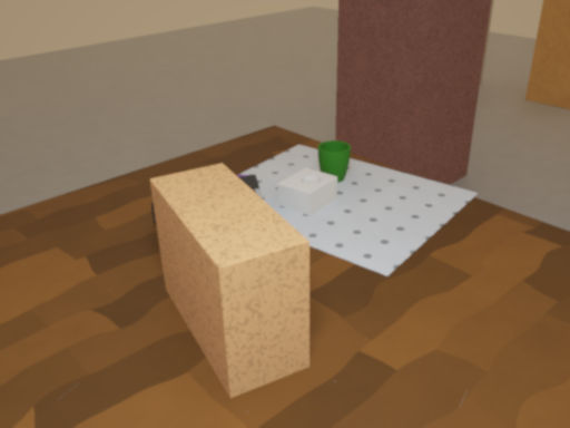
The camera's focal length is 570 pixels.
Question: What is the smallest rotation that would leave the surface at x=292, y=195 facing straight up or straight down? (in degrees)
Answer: 89°

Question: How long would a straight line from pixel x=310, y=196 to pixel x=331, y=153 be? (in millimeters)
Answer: 117 millimetres

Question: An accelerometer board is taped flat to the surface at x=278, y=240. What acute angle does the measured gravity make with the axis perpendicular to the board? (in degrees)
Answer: 0°

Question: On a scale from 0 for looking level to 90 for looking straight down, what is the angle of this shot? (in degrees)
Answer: 28°

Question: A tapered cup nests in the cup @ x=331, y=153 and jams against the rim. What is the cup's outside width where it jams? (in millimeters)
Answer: 48 millimetres

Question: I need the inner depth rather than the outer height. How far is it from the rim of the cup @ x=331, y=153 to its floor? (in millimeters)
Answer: 56 millimetres

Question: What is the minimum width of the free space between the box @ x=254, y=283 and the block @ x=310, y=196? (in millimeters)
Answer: 182 millimetres

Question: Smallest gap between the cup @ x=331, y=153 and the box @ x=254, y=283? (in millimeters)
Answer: 293 millimetres

